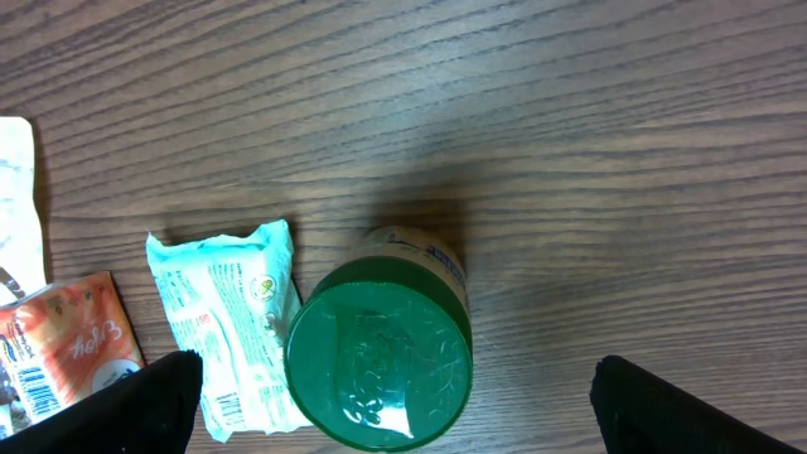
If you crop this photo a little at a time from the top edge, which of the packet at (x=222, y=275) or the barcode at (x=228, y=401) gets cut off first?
the packet

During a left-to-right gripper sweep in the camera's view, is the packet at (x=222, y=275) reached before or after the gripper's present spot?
before

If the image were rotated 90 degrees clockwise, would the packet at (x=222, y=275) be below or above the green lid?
above

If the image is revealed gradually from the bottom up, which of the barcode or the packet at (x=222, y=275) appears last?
the packet

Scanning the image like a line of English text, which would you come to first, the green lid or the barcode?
the barcode

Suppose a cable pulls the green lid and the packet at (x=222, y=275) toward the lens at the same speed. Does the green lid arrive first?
yes

